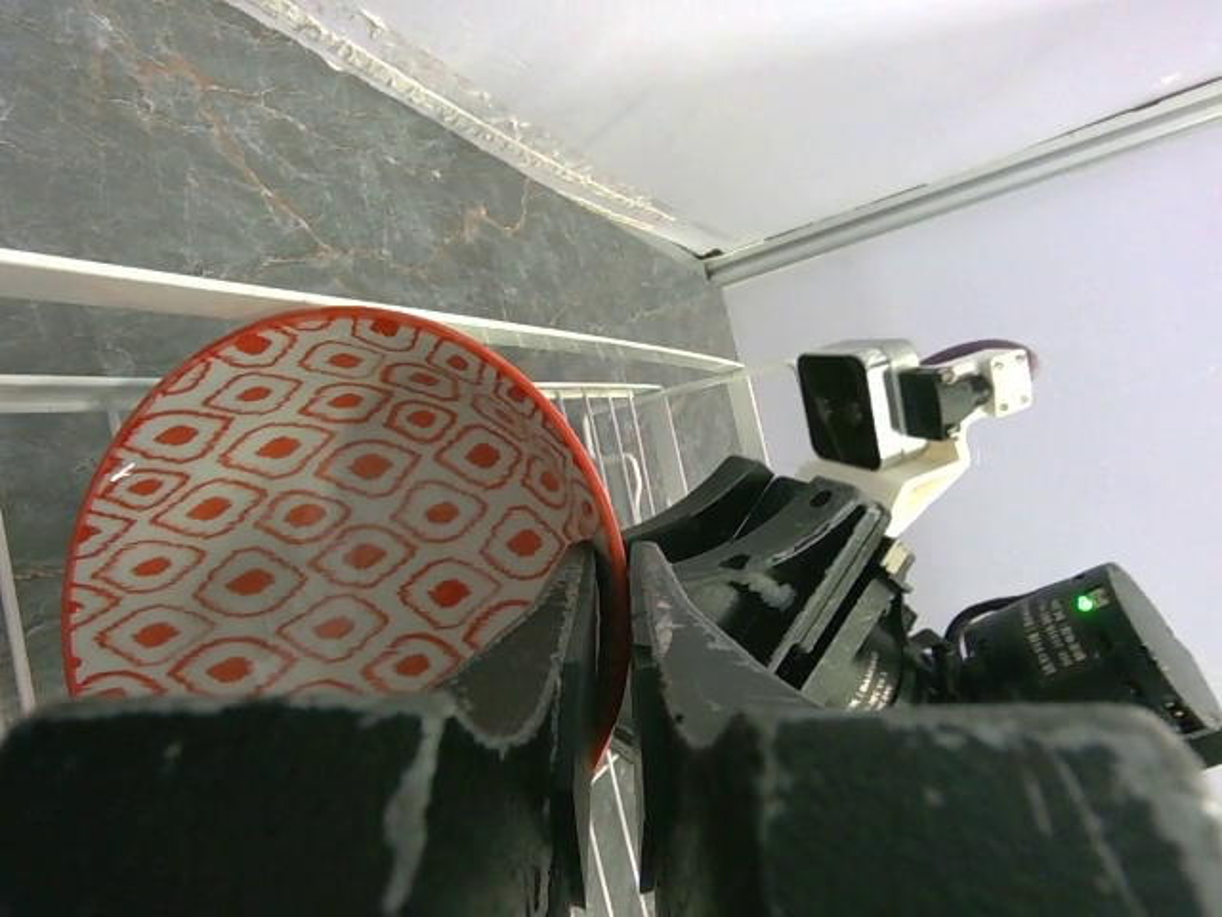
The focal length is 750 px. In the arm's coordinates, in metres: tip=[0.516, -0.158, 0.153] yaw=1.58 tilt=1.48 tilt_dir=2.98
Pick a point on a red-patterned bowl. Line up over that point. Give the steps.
Red-patterned bowl: pixel (340, 497)
Where the gripper would land: (435, 592)
Offset right in the picture ≈ -0.017 m
Offset up in the picture ≈ 0.021 m
Picture right, in the arm's axes = (cos(yaw), sin(yaw)) = (cos(1.58), sin(1.58)) = (-0.009, 1.000)
Picture up, in the arm's axes = (-sin(yaw), cos(yaw)) = (-1.000, -0.009)
Move = offset right · picture right + offset up · picture up = -0.017 · (-0.009, 1.000) + 0.021 · (-1.000, -0.009) = (-0.021, -0.017) m
New position = tip + move = (0.516, -0.158) + (-0.021, -0.017) = (0.495, -0.175) m
Length of the move = √((-0.021)² + (-0.017)²) = 0.027 m
Lined up before moving (within 0.02 m)? 0.027 ≥ 0.02, so no
